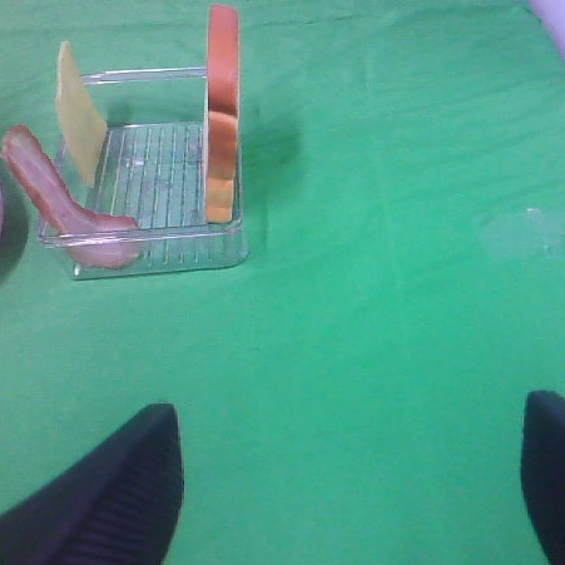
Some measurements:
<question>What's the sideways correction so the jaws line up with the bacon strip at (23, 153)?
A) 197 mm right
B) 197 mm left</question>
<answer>B</answer>
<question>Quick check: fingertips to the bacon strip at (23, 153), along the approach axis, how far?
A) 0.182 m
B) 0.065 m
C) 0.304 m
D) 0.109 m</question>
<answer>C</answer>
